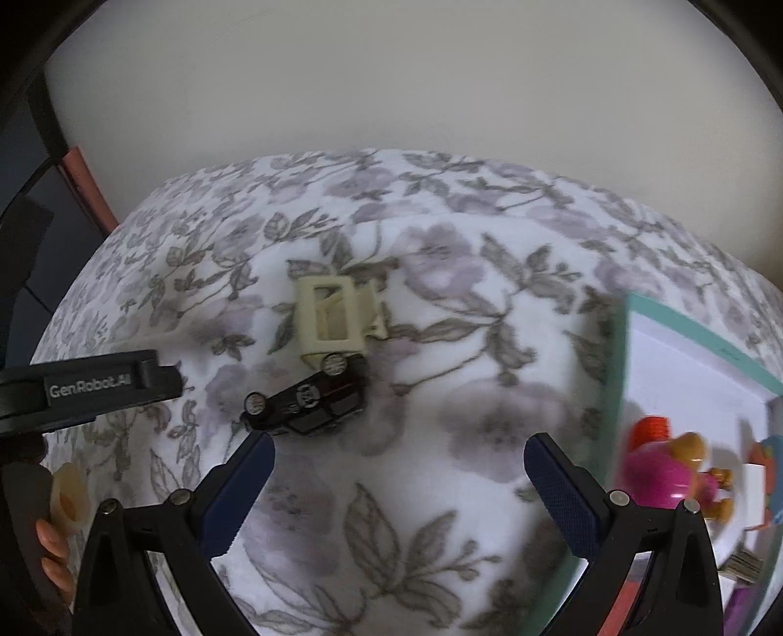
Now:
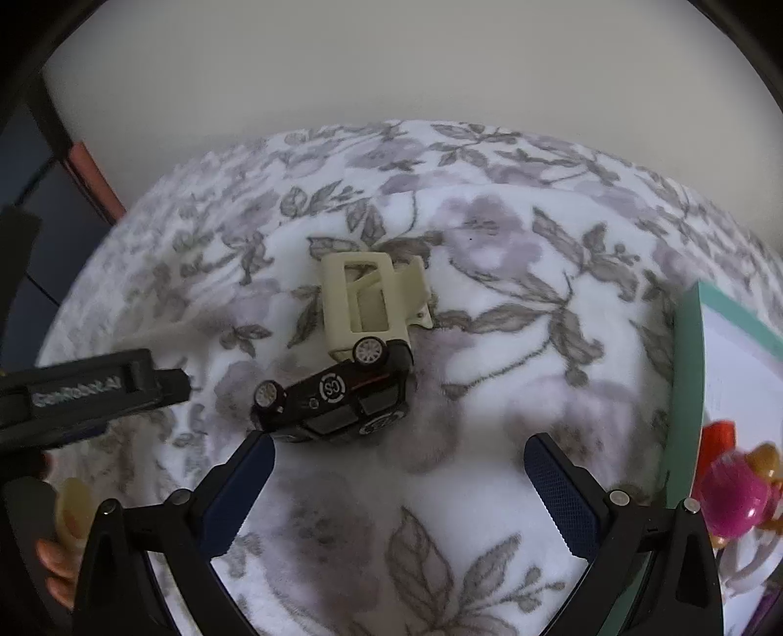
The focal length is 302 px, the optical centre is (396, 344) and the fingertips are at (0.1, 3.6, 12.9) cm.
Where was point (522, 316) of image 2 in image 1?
[463, 328]
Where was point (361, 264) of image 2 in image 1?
[329, 286]
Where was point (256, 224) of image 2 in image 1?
[242, 246]
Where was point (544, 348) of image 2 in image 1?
[480, 355]
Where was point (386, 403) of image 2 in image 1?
[350, 405]
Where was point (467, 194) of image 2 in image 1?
[424, 224]
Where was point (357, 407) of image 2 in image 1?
[328, 409]
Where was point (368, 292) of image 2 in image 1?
[334, 309]
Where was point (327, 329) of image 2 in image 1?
[299, 339]
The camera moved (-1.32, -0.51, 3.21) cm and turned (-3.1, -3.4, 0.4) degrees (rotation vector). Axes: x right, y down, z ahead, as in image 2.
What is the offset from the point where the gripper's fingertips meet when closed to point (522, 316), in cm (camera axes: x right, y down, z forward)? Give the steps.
Same point in image 1: (463, 328)
Lens distortion: too large to triangulate
Depth ≈ 14.2 cm
Right of the camera ≈ 6.3 cm
Down from the camera ≈ -1.4 cm
From the fingertips = (right, down, depth) - fingertips = (6.3, -1.4, 14.2) - (0.1, 3.6, 12.9) = (6.2, -5.0, 1.3) cm
Would the fingertips close on that exact spot? no
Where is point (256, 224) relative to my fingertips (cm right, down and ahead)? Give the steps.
Same point in image 1: (242, 246)
Lens distortion: too large to triangulate
Depth ≈ 22.4 cm
Right of the camera ≈ -12.0 cm
Down from the camera ≈ -10.3 cm
From the fingertips = (right, down, depth) - fingertips = (-12.0, -10.3, 22.4) - (0.1, 3.6, 12.9) = (-12.1, -13.9, 9.5) cm
Would the fingertips close on that exact spot? no
